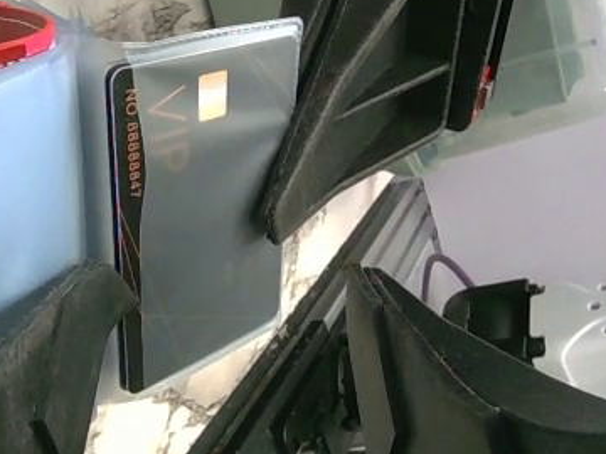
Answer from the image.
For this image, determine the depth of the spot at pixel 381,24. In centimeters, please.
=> 17.2 centimeters
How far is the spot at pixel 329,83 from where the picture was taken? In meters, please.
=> 0.172 meters
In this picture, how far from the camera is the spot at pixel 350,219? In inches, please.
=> 22.3 inches
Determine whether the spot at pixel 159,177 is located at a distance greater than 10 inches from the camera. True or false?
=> false
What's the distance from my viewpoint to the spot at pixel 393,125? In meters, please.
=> 0.213 meters
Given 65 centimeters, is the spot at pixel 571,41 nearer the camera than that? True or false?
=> true
